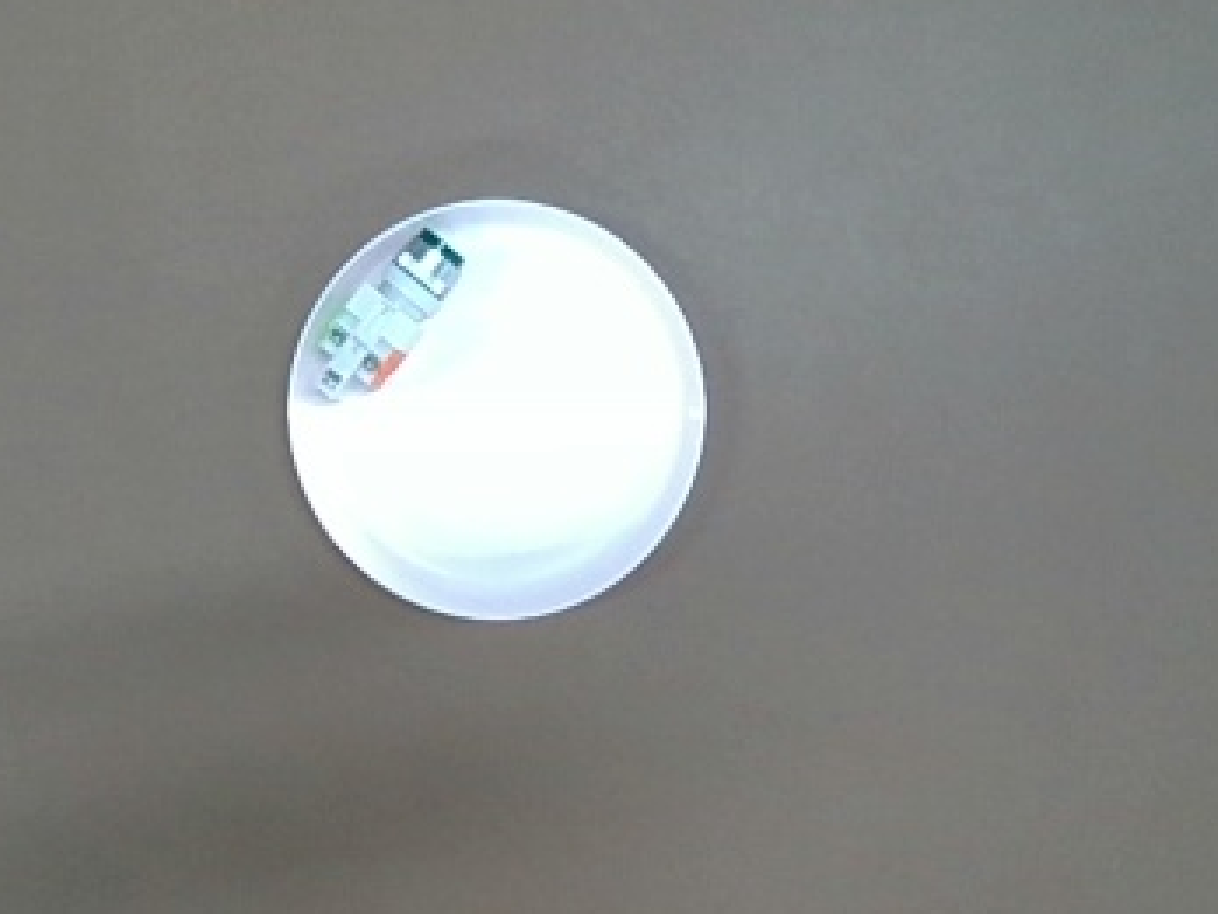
<question>10 centimetres wide hole, the white plate at pixel (498, 485) pass or not
(Y/N)</question>
<answer>N.</answer>
